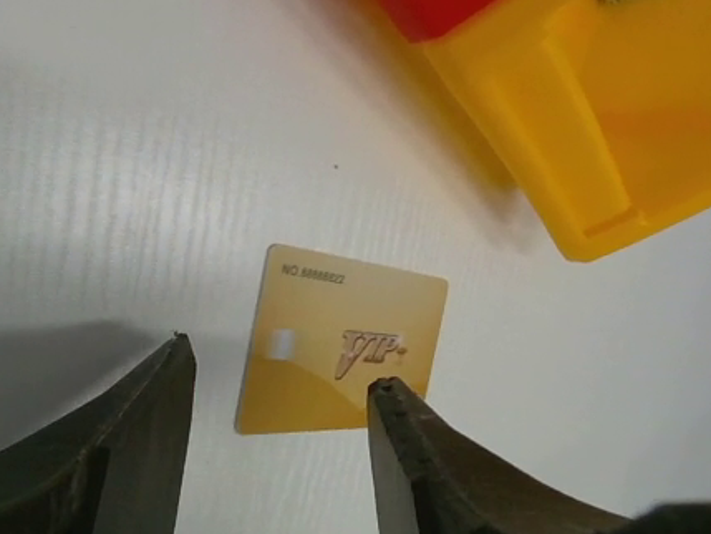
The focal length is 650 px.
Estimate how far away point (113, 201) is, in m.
0.142
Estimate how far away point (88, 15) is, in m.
0.130
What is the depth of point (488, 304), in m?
0.255
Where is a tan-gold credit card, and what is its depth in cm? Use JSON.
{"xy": [343, 322], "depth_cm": 20.1}
